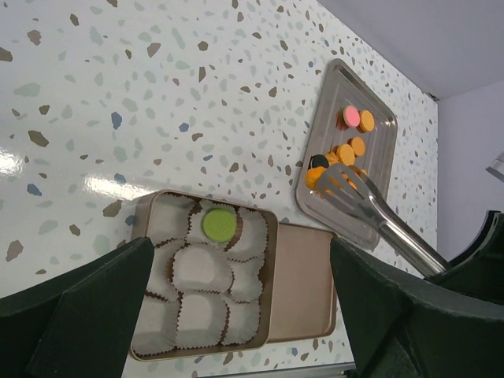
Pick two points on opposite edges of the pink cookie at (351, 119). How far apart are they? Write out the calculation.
True size ≈ 4.4 cm
Edge pixels: (348, 106), (354, 127)
Size in the image = sqrt((354 - 348)^2 + (127 - 106)^2) = 22 px
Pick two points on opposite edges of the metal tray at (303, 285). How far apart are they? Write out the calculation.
True size ≈ 18.5 cm
Edge pixels: (301, 338), (311, 228)
Size in the image = sqrt((311 - 301)^2 + (338 - 228)^2) = 110 px
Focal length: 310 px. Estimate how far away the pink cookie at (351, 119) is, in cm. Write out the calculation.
Depth = focal length * true size / size in the image = 310 * 4.4 / 22 = 62.0 cm
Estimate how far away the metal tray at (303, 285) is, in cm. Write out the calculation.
Depth = focal length * true size / size in the image = 310 * 18.5 / 110 = 52.1 cm
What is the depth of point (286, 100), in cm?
55.0
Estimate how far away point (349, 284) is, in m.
0.12
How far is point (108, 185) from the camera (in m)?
0.36
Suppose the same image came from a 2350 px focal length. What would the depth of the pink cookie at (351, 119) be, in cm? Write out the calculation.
Depth = focal length * true size / size in the image = 2350 * 4.4 / 22 = 470.0 cm
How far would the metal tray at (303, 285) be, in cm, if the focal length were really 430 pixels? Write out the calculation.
Depth = focal length * true size / size in the image = 430 * 18.5 / 110 = 72.3 cm
